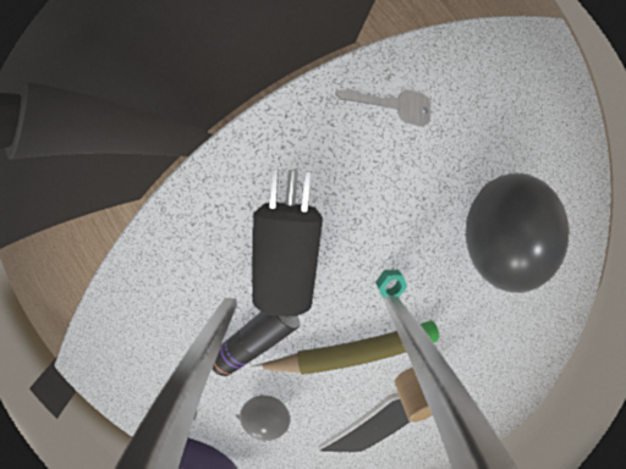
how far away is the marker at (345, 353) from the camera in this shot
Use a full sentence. Relative to the camera, the marker at (345, 353) sits at a depth of 4.8 inches.
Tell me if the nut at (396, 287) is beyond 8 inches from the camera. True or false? false
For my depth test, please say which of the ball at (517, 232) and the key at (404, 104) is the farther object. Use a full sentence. Comparing the ball at (517, 232) with the key at (404, 104), the object at greater depth is the key.
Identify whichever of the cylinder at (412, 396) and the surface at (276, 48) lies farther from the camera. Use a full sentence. Of the cylinder at (412, 396) and the surface at (276, 48), the one sitting further away is the surface at (276, 48).
